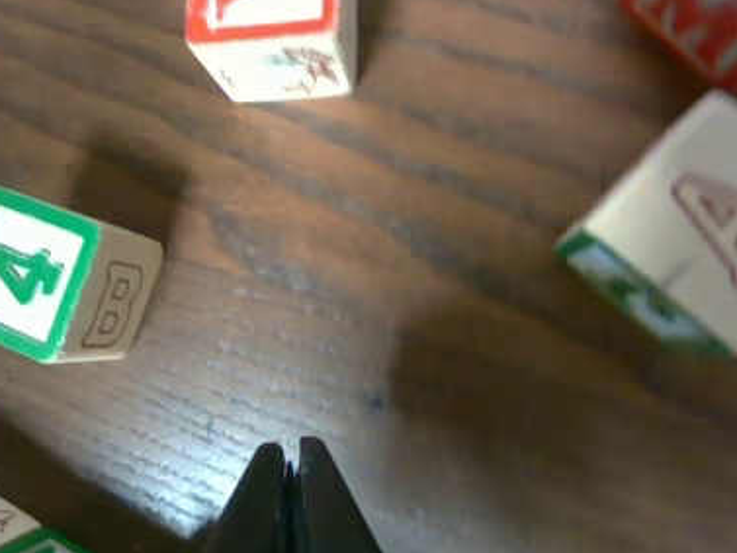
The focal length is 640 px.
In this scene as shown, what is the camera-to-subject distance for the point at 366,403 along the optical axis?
0.450 ft

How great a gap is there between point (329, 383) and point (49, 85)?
0.104 metres

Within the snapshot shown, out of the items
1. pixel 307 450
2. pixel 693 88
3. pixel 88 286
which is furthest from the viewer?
pixel 693 88

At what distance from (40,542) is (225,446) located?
1.82 inches

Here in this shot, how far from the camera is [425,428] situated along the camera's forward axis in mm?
136

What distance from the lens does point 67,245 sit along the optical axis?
116 millimetres

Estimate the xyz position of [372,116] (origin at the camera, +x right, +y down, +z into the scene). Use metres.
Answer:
(0.000, -0.036, 0.143)

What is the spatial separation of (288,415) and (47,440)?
2.35 inches

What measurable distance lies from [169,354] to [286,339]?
28mm

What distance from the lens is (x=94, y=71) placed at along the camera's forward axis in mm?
152

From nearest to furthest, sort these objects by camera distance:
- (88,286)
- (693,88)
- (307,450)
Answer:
(307,450) < (88,286) < (693,88)

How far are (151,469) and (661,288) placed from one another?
109 millimetres

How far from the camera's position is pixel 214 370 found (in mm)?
141

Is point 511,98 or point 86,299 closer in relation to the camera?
point 86,299

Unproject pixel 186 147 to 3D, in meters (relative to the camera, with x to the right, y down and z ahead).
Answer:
(-0.044, -0.031, 0.147)

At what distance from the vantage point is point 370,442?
0.136 metres

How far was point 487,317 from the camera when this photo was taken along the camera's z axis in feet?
0.449

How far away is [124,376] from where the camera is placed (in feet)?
0.470

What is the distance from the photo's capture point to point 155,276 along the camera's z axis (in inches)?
5.65

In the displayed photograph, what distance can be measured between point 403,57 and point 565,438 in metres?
0.088

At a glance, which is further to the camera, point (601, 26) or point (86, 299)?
point (601, 26)

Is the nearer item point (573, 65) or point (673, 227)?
point (673, 227)

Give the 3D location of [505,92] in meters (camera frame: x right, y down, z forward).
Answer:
(0.029, -0.040, 0.141)
